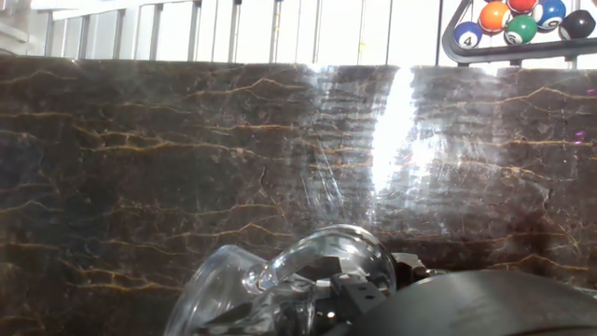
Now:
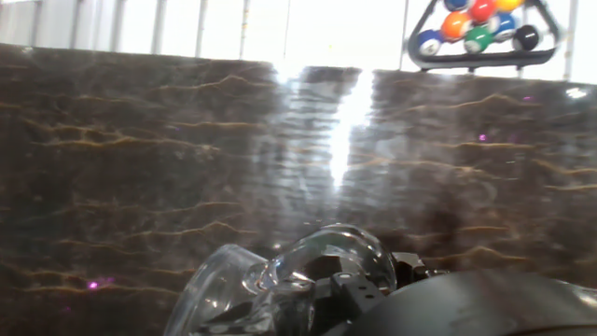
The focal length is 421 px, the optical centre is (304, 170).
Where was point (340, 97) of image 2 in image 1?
[373, 96]
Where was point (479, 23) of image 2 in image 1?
[522, 12]
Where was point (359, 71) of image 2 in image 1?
[395, 68]
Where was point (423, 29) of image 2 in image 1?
[459, 22]
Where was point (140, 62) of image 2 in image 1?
[177, 69]
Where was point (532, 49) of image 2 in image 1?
[586, 36]
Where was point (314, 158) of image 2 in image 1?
[347, 159]
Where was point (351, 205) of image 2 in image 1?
[387, 209]
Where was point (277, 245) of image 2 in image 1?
hidden
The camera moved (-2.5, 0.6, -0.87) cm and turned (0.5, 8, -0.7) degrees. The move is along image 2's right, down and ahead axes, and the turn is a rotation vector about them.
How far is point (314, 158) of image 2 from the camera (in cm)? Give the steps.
In image 1: (347, 159)
Lens distortion: small
With the camera's turn undone = (347, 159) rotated by (-0.5, -8, 0.7) degrees = (288, 163)
Parallax in x = 288 − 314 = -26 px
Pixels from centre = 288 − 304 = -16 px
Depth = (focal length × move right − pixels from centre × move ahead) ÷ parallax = (421 × (-2.5) − (-16) × (-0.87)) ÷ (-26) = (-1052.5 − 13.92) ÷ (-26) = -1066.42 ÷ (-26) = 41.0 cm
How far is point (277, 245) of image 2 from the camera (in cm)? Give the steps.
In image 1: hidden, so can't triangulate
Depth by eye ≈ 41.5 cm
